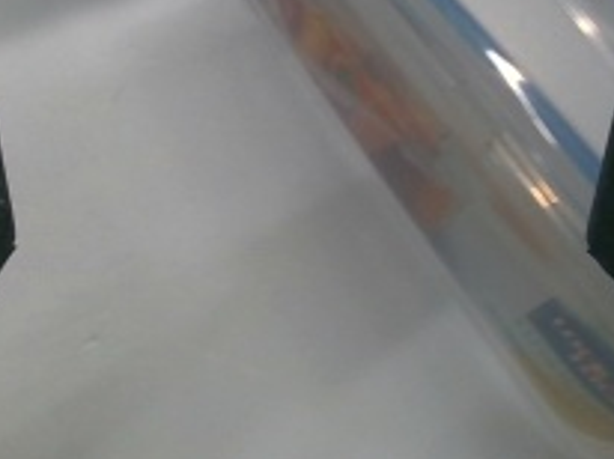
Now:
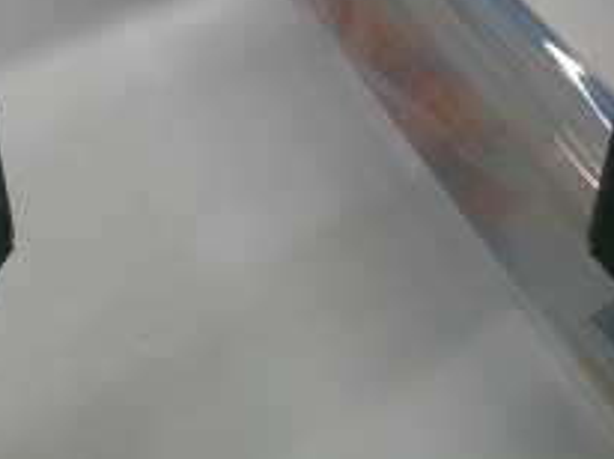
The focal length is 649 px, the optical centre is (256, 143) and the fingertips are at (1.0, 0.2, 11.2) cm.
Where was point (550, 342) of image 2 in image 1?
[489, 340]
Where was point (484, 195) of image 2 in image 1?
[428, 197]
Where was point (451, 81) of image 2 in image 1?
[399, 86]
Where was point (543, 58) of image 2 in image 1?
[487, 65]
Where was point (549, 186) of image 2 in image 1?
[490, 189]
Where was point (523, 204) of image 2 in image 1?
[465, 206]
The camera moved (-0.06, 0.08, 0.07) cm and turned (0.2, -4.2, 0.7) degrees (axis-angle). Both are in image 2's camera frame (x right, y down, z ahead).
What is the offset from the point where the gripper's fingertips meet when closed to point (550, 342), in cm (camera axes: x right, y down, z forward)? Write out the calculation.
Same point in image 1: (489, 340)
Lens distortion: small
Corrected for the turn = (489, 340) rotated by (-0.2, 4.2, -0.7) degrees = (547, 345)
Disparity in x = 547 − 550 = -3 px, too small to triangulate
Depth ≈ 15.9 cm
Right of the camera = (x − centre x) × depth ÷ focal length = (550 − 256) × 15.9 ÷ 649 = 7.2 cm
Down from the camera = (y − centre y) × depth ÷ focal length = (342 − 143) × 15.9 ÷ 649 = 4.9 cm
From the fingertips = (right, down, depth) − fingertips = (7.2, 4.9, 15.9) − (1.0, 0.2, 11.2) = (6.2, 4.7, 4.7) cm
Would closing now pinch that exact spot? no
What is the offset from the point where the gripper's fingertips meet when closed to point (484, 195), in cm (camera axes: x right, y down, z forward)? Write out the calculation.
Same point in image 1: (428, 197)
Lens distortion: small
Corrected for the turn = (428, 197) rotated by (-0.2, 4.2, -0.7) degrees = (481, 198)
Disparity in x = 481 − 484 = -3 px, too small to triangulate
Depth ≈ 16.1 cm
Right of the camera = (x − centre x) × depth ÷ focal length = (484 − 256) × 16.1 ÷ 649 = 5.7 cm
Down from the camera = (y − centre y) × depth ÷ focal length = (195 − 143) × 16.1 ÷ 649 = 1.3 cm
From the fingertips = (right, down, depth) − fingertips = (5.7, 1.3, 16.1) − (1.0, 0.2, 11.2) = (4.7, 1.1, 4.9) cm
Would closing now pinch that exact spot? no
